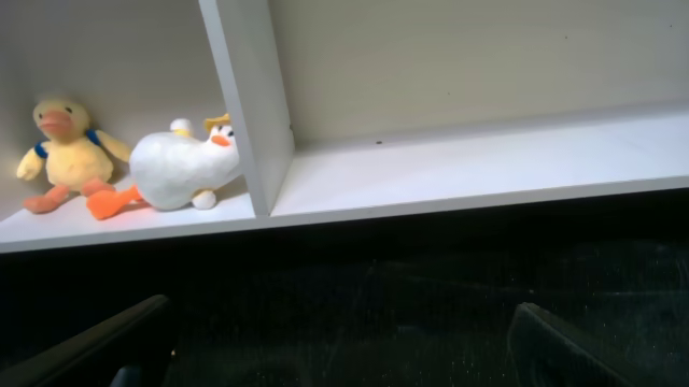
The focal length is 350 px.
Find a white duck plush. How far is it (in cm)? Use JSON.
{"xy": [183, 167], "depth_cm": 32.8}
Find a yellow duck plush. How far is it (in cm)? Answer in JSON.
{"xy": [72, 155], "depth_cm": 39.6}
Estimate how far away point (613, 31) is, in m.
0.407
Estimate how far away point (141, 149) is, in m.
0.336
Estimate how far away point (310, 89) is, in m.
0.443
